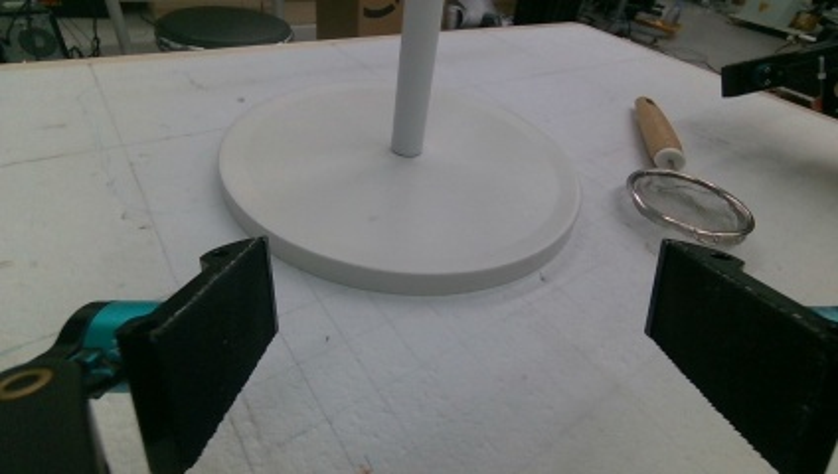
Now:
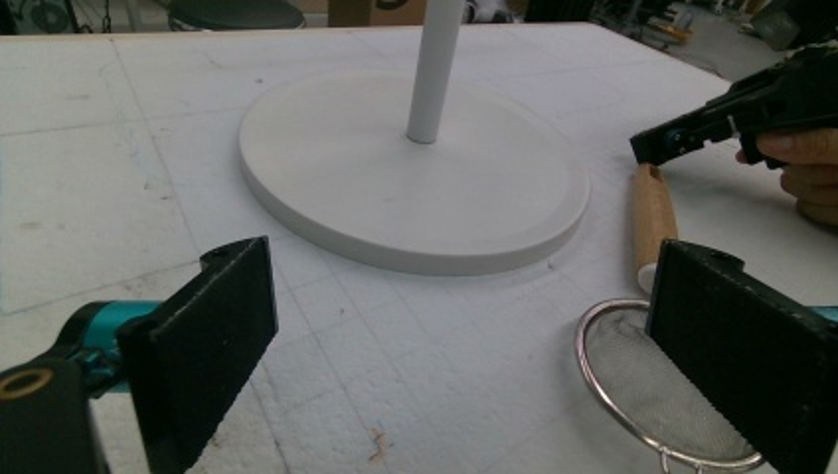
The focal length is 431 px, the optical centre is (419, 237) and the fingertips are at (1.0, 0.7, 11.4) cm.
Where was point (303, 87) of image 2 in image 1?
[285, 105]
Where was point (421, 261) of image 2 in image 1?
[408, 281]
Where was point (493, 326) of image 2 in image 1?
[484, 346]
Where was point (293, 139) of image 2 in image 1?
[274, 159]
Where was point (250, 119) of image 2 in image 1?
[230, 140]
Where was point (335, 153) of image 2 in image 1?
[317, 171]
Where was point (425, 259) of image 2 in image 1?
[412, 279]
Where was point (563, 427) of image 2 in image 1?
[561, 451]
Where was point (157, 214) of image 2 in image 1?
[134, 245]
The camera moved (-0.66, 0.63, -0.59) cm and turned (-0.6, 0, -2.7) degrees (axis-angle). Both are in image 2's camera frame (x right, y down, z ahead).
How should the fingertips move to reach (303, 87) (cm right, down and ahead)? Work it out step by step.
Match in image 1: (285, 105)
Lens distortion: small
Without the rotation = (285, 105) rotated by (0.6, 0, 2.7) degrees = (291, 94)
Disparity in x = 291 - 303 = -12 px
Pixels from centre = 291 - 419 = -128 px
Depth = (focal length * move right - pixels from centre * move ahead) / disparity = (431 * (-0.66) - (-128) * (-0.59)) / (-12) = (-284.46 - 75.52) / (-12) = -359.98 / (-12) = 30.0 cm
Right of the camera = (x - centre x) * depth / focal length = (303 - 419) * 30.0 / 431 = -8.1 cm
Down from the camera = (y - centre y) * depth / focal length = (87 - 237) * 30.0 / 431 = -10.4 cm
Offset = (right, down, depth) - fingertips = (-8.1, -10.4, 30.0) - (1.0, 0.7, 11.4) = (-9.1, -11.1, 18.6) cm
Between the fingers? no
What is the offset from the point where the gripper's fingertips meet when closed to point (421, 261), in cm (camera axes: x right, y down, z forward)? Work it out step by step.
Match in image 1: (408, 281)
Lens distortion: small
Without the rotation = (408, 281) rotated by (0.6, 0, 2.7) degrees = (406, 276)
Disparity in x = 406 - 421 = -15 px
Pixels from centre = 406 - 419 = -13 px
Depth = (focal length * move right - pixels from centre * move ahead) / disparity = (431 * (-0.66) - (-13) * (-0.59)) / (-15) = (-284.46 - 7.67) / (-15) = -292.13 / (-15) = 19.5 cm
Right of the camera = (x - centre x) * depth / focal length = (421 - 419) * 19.5 / 431 = 0.1 cm
Down from the camera = (y - centre y) * depth / focal length = (261 - 237) * 19.5 / 431 = 1.1 cm
Offset = (right, down, depth) - fingertips = (0.1, 1.1, 19.5) - (1.0, 0.7, 11.4) = (-0.9, 0.4, 8.1) cm
Between the fingers? no
